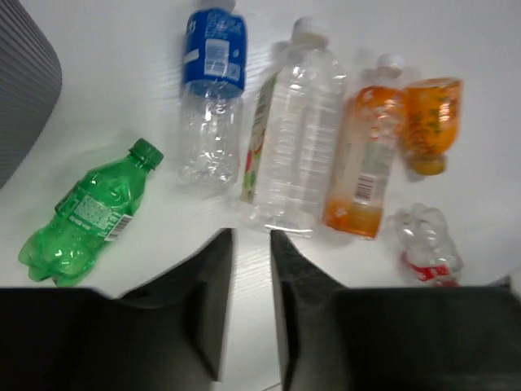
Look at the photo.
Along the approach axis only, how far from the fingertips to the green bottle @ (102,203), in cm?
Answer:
9.7 centimetres ahead.
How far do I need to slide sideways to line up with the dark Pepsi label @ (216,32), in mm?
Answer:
Just about 37 millimetres to the left.
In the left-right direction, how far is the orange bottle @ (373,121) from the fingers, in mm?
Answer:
Approximately 132 millimetres to the right.
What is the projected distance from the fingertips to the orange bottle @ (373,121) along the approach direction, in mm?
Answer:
About 214 millimetres, forward only.
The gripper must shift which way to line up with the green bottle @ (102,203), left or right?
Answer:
The green bottle @ (102,203)? left.
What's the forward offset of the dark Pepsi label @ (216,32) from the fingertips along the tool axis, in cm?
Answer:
About 22.9 centimetres.
